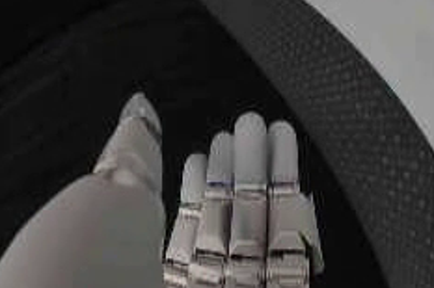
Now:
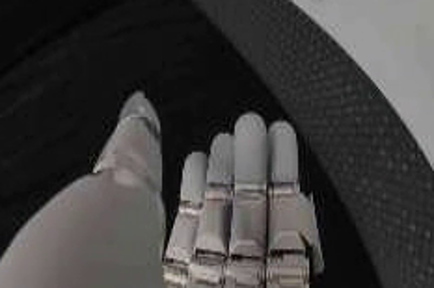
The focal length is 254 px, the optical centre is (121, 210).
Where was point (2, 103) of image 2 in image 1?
[1, 100]
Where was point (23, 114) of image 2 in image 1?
[22, 111]
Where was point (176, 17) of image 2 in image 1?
[176, 13]
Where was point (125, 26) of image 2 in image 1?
[125, 23]
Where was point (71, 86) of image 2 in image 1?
[71, 83]
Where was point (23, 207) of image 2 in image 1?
[22, 205]
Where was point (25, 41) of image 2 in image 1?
[24, 38]
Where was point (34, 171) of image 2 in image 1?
[33, 169]
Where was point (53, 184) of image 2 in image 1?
[52, 182]
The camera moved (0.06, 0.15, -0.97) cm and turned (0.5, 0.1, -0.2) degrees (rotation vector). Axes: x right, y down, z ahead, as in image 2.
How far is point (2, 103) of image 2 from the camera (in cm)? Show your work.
Match in image 1: (1, 100)
Lens distortion: too large to triangulate
Estimated depth ≈ 121.0 cm
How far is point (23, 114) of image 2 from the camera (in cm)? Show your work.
Match in image 1: (22, 111)
Lens distortion: too large to triangulate
Estimated depth ≈ 107.8 cm
